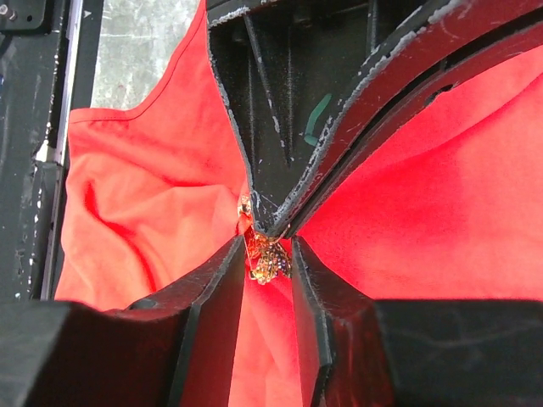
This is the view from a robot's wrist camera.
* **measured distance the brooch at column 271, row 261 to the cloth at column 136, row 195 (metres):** 0.172
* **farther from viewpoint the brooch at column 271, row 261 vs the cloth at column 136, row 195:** cloth
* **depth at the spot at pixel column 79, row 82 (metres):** 0.304
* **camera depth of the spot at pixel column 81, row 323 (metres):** 0.037
